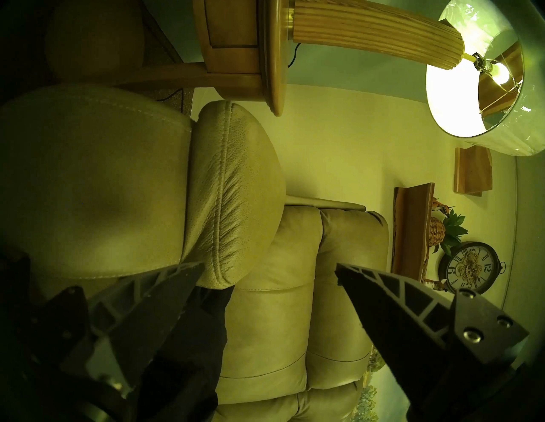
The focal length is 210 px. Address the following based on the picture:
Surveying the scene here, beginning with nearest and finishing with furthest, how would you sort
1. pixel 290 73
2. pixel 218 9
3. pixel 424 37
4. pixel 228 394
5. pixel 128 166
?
pixel 128 166
pixel 218 9
pixel 424 37
pixel 228 394
pixel 290 73

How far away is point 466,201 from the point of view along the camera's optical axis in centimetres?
118.9

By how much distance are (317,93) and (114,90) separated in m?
1.36

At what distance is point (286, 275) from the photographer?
61.3 cm

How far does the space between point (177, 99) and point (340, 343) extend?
1429 millimetres

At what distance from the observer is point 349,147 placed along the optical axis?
1230 mm

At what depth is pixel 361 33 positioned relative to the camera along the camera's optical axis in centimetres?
38.9

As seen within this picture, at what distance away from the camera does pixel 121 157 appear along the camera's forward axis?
12.8cm

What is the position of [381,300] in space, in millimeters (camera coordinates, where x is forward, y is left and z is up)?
(74, -42, -34)

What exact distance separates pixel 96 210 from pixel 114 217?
12mm

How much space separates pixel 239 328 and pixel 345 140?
3.759 feet

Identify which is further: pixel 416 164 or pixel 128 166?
pixel 416 164

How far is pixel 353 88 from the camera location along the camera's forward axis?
121.6cm

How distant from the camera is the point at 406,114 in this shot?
122.0 cm

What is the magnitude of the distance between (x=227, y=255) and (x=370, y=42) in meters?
0.55

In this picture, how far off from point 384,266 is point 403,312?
81.8 centimetres

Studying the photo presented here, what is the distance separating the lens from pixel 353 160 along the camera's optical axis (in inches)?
48.30

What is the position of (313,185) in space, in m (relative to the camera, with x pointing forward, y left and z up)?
(1.225, -0.256, 0.147)

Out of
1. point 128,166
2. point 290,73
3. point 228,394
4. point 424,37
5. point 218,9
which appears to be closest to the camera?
point 128,166

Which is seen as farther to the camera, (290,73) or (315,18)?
(290,73)

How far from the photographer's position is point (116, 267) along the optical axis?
0.445ft

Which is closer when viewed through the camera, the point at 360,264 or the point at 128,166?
the point at 128,166

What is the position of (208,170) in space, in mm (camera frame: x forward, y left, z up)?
(173, 53, 34)
